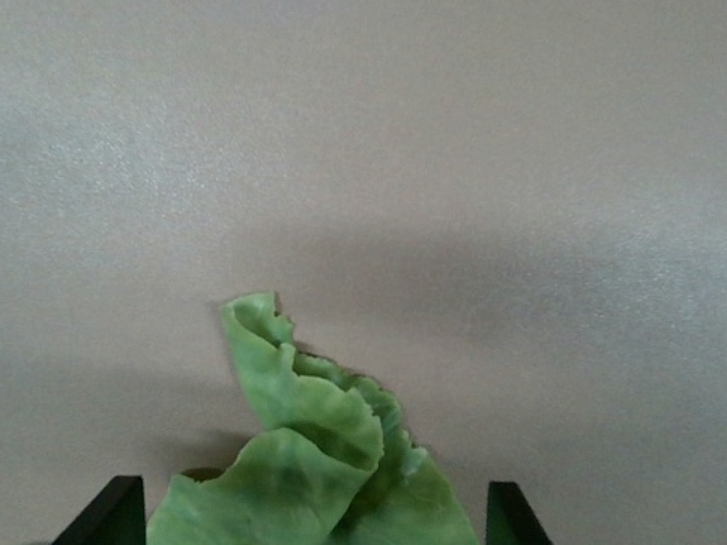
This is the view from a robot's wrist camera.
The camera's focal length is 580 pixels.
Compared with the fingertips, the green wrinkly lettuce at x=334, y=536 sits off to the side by 0.4 centimeters right.
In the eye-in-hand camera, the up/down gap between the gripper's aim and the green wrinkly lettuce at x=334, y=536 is 1.9 centimeters down.
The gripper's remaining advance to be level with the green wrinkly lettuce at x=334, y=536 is 2.0 centimeters.
